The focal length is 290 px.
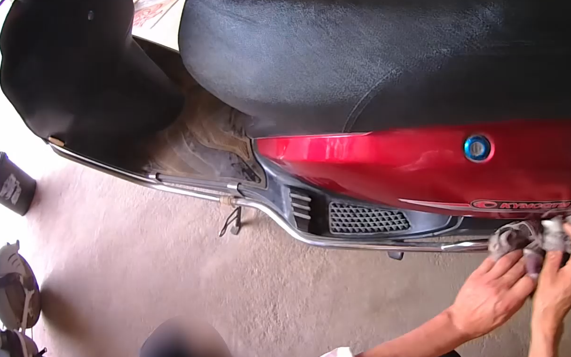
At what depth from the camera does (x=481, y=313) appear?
28.0 cm

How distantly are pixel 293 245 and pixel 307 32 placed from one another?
27.06 inches

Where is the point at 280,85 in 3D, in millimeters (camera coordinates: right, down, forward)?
(-7, -95, 288)

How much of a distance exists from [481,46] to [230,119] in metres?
0.635

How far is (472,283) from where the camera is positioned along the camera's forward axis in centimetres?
31.7

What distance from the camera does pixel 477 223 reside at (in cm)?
37.0

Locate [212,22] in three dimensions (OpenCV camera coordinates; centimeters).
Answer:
(-9.7, -19.0, 31.2)

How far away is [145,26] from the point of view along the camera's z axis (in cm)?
208.4

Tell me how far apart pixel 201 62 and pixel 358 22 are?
0.233m

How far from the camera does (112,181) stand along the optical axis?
1.174m

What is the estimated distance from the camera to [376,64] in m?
0.216

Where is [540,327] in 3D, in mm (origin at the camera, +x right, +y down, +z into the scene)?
(314, 190, 221)

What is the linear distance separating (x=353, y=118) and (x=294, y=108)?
6.7cm

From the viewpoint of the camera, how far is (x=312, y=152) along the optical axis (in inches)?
19.54

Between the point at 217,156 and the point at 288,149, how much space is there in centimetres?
25.0

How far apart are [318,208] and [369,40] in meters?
0.354

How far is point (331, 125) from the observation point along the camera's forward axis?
292 millimetres

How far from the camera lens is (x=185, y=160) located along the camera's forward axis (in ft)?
2.429
